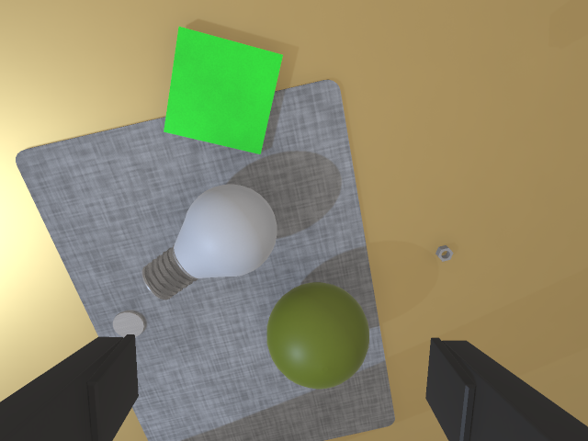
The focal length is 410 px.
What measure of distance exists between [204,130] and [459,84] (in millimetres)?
158

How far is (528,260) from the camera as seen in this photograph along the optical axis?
301 millimetres

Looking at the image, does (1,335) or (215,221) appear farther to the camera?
(1,335)

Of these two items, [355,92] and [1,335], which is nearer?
[355,92]

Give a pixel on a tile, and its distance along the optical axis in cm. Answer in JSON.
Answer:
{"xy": [220, 91], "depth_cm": 23.5}

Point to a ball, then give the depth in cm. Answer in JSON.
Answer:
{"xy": [318, 335], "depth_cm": 23.5}

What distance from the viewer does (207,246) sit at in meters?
0.220

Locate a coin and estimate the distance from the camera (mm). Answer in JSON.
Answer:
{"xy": [128, 323], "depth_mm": 291}

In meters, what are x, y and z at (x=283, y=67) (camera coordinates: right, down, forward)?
(-0.006, -0.090, 0.242)

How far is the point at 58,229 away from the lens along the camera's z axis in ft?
0.869

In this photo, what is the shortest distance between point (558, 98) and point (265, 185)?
194mm

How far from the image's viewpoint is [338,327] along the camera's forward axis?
23.8 centimetres

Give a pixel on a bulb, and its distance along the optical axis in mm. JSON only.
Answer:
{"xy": [215, 241], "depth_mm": 218}

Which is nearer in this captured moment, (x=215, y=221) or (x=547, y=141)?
(x=215, y=221)

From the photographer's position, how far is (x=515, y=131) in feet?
0.871

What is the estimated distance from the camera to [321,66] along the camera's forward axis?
0.243m

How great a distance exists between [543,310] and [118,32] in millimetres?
352

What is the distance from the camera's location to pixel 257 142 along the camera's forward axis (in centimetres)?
24.7

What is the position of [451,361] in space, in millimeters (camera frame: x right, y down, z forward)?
(34, 30, 89)

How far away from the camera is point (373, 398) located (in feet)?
1.097

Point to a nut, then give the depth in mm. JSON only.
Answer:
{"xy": [446, 254], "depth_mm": 292}

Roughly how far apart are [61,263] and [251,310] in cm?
13.3
